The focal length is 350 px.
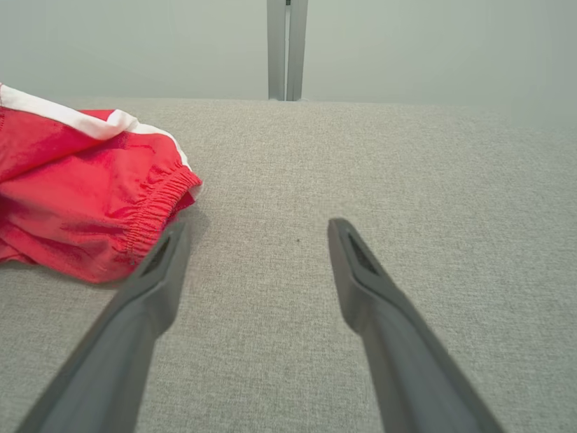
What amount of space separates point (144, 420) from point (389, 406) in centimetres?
16.7

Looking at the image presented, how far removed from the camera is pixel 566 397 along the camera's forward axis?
0.21 m

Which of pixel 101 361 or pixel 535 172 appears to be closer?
pixel 101 361

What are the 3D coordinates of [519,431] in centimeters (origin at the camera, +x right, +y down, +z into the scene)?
(11.9, 11.2, 19.2)

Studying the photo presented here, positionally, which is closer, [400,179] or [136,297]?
[136,297]

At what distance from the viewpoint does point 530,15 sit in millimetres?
650

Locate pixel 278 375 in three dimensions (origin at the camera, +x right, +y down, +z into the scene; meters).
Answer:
(-0.006, 0.092, 0.201)

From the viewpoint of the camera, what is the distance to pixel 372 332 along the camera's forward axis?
0.08 meters

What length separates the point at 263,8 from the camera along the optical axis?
0.65 meters

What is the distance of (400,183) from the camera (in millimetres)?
325

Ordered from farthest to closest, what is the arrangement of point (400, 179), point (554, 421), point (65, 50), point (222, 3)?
point (65, 50) → point (222, 3) → point (400, 179) → point (554, 421)

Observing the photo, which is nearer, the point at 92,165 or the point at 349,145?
the point at 92,165

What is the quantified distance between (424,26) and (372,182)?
1.684 ft

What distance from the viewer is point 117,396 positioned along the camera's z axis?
0.06 m

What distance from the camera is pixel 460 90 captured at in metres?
0.75

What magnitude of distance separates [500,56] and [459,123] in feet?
1.30

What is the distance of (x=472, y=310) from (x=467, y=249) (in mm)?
53

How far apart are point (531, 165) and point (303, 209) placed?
24.2cm

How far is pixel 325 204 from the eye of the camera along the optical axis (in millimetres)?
298

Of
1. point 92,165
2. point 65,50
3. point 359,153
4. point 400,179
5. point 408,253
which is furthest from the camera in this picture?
point 65,50

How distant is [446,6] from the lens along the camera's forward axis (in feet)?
2.11

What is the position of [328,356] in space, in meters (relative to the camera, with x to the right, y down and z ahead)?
(0.023, 0.083, 0.211)

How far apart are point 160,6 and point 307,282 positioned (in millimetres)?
672
